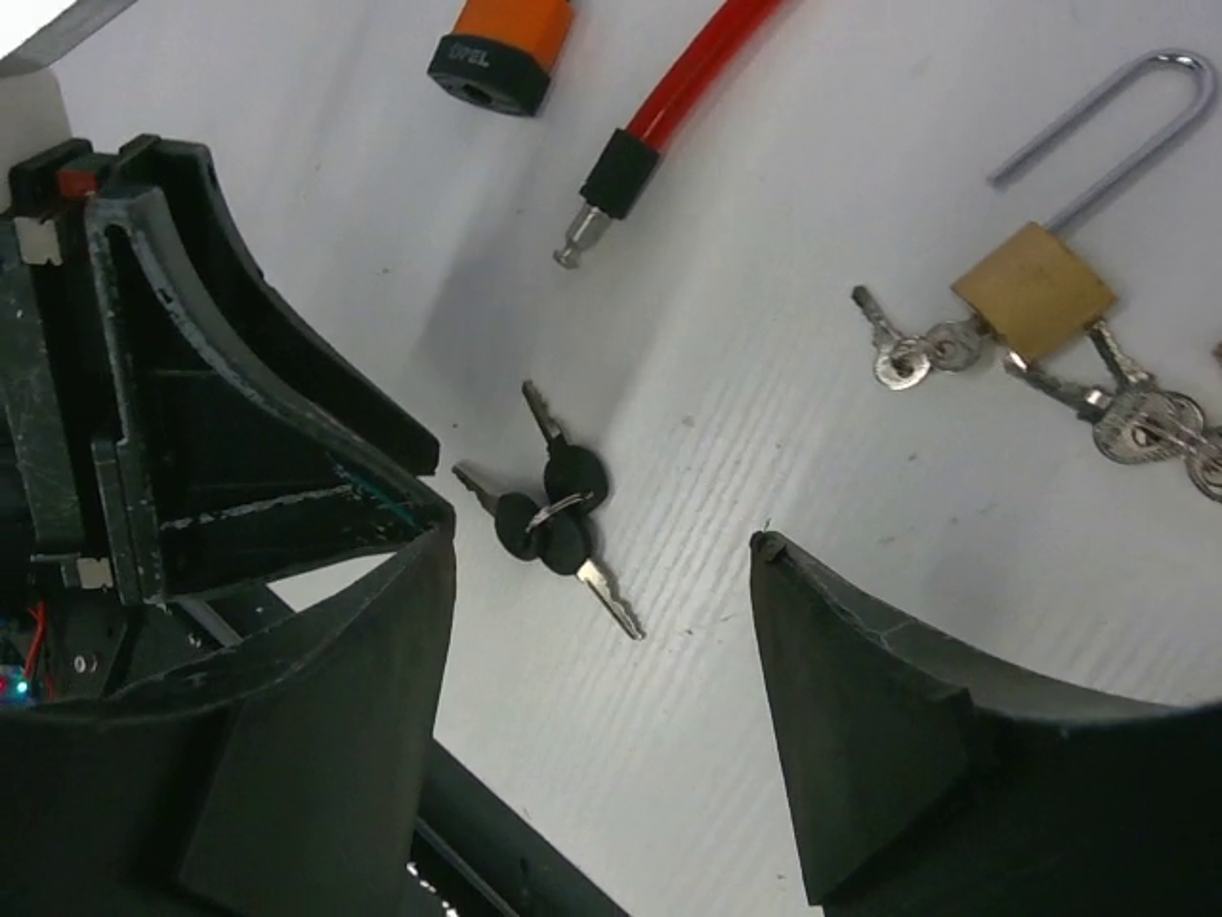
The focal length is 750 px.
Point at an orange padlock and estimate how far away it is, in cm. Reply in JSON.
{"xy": [499, 56], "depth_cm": 25.9}
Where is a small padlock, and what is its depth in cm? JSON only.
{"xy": [1033, 291], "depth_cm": 19.0}
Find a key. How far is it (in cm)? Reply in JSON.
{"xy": [575, 469], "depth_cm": 25.5}
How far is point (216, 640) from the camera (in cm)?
34.0
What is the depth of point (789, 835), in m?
0.220
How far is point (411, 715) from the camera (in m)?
0.115
